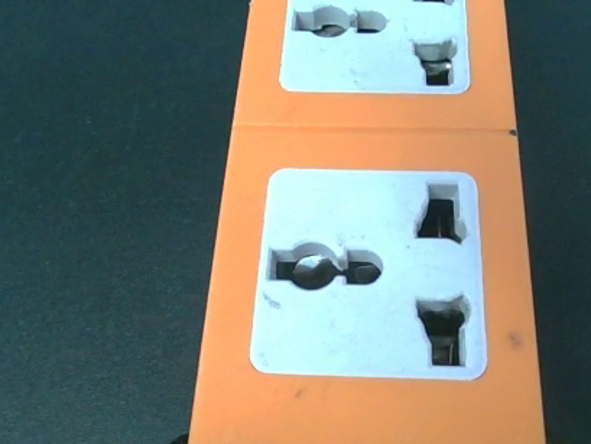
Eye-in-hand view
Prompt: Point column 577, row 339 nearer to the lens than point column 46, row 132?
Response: yes

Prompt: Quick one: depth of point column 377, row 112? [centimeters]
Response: 9.2 centimetres

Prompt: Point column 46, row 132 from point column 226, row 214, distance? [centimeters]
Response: 8.2 centimetres

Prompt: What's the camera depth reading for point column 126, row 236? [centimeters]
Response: 13.0 centimetres

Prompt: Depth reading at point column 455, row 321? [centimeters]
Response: 8.1 centimetres

